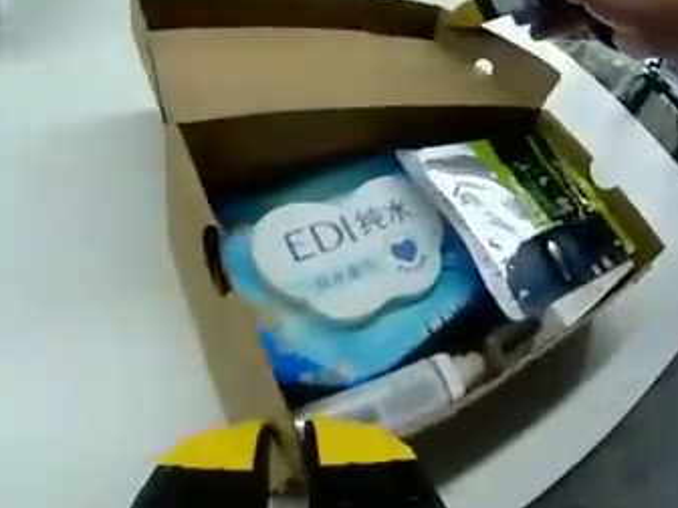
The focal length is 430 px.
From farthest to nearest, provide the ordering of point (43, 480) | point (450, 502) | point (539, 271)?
point (539, 271) → point (450, 502) → point (43, 480)

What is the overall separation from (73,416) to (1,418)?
4.1 centimetres

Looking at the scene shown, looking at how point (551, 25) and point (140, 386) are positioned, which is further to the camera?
point (551, 25)

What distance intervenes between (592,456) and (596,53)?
9.074ft

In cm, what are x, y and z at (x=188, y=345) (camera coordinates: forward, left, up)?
(21.0, 7.8, -4.9)

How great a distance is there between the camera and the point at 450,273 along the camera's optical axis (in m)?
0.237

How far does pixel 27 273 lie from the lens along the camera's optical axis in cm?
19.9

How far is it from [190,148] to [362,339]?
12.8 centimetres

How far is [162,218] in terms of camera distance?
0.253 meters

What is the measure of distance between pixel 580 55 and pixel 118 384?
9.812ft

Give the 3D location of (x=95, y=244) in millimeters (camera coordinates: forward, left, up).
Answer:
(225, 144, 4)

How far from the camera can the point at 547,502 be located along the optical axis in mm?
207

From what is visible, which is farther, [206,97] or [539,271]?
[539,271]

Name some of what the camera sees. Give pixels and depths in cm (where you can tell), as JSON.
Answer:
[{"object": "blue soft pack", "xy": [346, 259], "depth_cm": 22.2}, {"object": "shoe box", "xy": [235, 297]}]

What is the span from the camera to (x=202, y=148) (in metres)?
0.198

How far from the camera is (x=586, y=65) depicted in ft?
7.272

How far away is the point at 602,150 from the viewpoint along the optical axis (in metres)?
0.539

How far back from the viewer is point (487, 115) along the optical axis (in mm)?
282
